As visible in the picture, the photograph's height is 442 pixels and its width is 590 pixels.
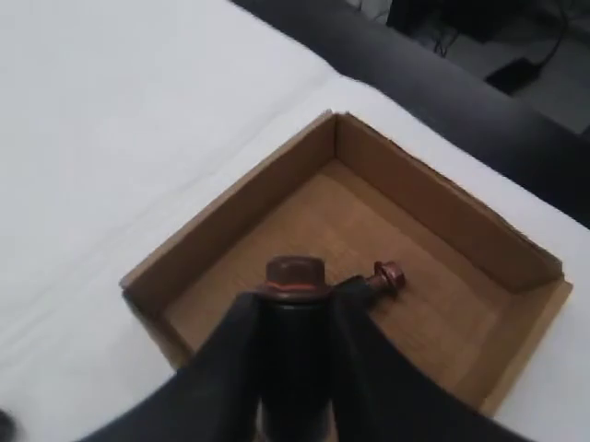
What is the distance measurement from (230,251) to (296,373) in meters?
0.166

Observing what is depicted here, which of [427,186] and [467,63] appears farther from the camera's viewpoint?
[467,63]

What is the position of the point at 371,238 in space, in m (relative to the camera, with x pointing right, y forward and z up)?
(0.046, 0.276, -0.023)

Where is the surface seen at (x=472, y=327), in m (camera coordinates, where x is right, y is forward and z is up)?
(0.096, 0.250, -0.070)

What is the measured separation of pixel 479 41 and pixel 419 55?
3.955 ft

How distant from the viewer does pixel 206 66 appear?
1.146 feet

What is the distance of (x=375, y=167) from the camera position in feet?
0.916

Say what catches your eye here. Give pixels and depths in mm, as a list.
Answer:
- cardboard box (241, 208): 257 mm

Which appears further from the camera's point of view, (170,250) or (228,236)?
(228,236)

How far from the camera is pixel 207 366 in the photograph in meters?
0.081

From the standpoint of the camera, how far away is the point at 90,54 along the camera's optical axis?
13.81 inches

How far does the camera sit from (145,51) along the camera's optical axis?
35.6 centimetres

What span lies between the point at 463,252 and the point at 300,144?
115mm

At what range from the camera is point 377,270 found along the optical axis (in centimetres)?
25.6

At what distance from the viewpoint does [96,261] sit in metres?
0.264

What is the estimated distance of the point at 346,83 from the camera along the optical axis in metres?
0.346

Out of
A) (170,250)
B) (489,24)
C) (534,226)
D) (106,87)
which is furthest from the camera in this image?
(489,24)

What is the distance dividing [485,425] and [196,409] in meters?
0.041
